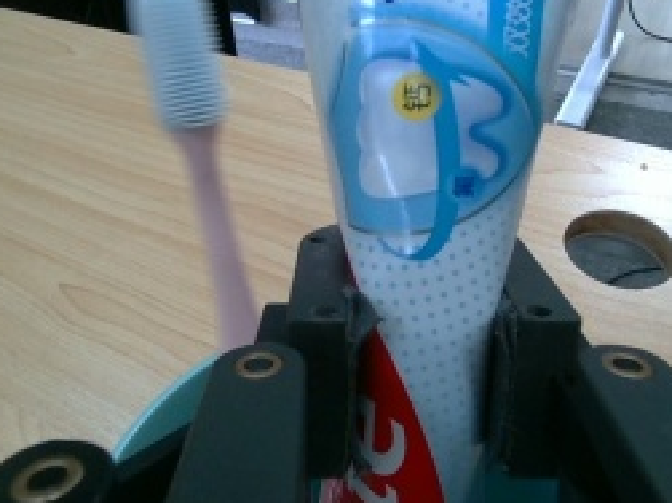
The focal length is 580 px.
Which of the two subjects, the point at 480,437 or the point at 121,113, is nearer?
the point at 480,437

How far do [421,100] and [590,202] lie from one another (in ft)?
0.823

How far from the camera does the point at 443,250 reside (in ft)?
0.228

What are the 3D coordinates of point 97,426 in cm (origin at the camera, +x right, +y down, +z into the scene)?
(-9.0, 6.6, 22.4)

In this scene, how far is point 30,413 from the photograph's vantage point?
0.759ft

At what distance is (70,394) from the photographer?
0.772 ft

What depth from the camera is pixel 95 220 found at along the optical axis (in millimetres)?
306

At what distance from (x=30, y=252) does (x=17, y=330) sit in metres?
0.049

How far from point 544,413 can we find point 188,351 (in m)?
0.191

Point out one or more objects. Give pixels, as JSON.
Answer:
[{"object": "pink toothbrush", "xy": [194, 119]}]

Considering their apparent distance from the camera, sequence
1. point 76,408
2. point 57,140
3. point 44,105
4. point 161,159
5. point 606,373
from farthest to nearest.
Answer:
1. point 44,105
2. point 57,140
3. point 161,159
4. point 76,408
5. point 606,373

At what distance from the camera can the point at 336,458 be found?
7.7 centimetres

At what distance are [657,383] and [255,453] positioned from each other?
1.79 inches

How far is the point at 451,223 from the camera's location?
0.222 feet

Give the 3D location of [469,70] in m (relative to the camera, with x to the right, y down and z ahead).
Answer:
(0.014, -0.019, 0.061)

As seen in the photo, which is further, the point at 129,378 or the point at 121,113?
the point at 121,113

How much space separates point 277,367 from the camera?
0.226ft

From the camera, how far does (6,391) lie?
9.40 inches
